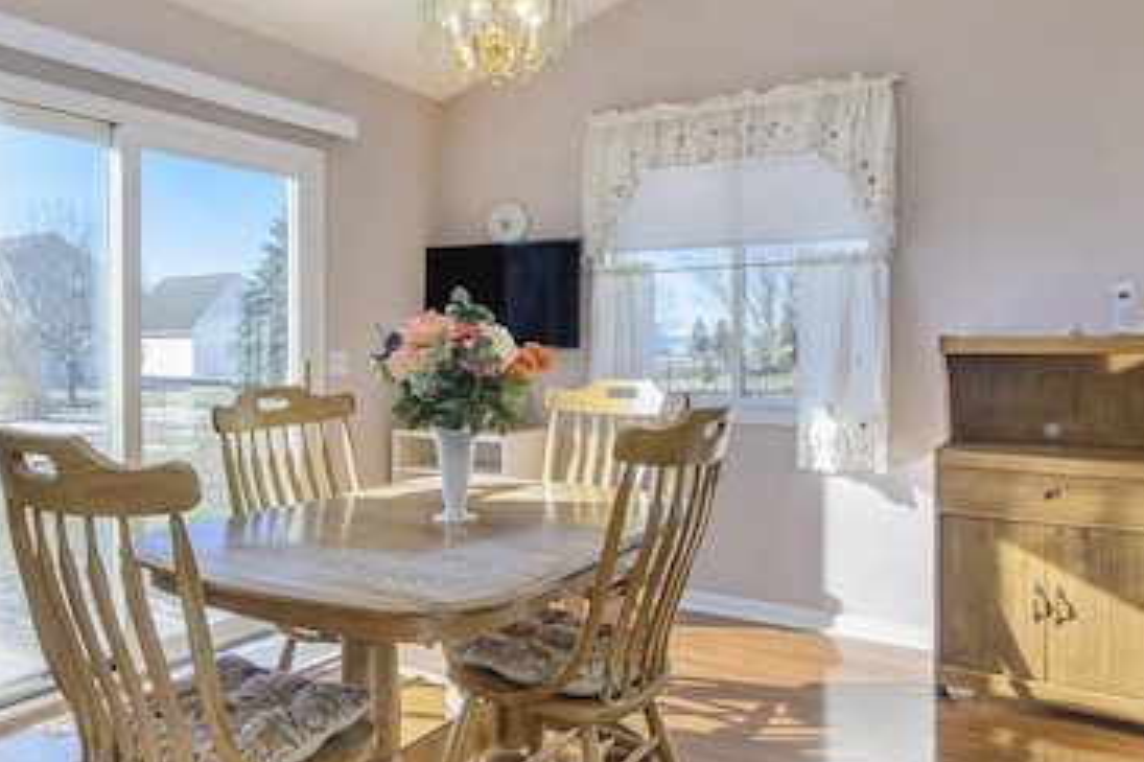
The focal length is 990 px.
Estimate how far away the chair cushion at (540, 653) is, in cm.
233.4
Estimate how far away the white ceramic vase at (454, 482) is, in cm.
251.6
